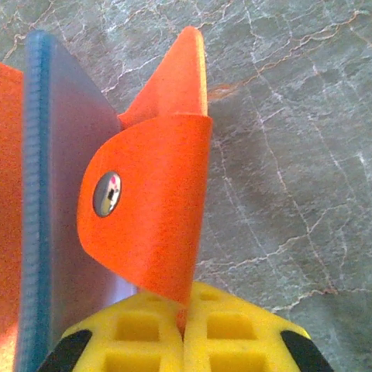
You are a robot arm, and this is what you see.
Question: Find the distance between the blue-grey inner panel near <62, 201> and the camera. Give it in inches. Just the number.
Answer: 3

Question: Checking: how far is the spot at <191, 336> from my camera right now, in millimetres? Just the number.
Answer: 62

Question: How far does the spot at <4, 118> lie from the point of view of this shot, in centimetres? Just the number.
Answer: 8

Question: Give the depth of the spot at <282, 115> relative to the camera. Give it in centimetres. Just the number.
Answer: 11

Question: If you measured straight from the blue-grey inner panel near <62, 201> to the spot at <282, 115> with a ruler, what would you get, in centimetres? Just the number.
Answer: 8

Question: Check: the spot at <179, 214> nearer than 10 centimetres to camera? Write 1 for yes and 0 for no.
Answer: 1

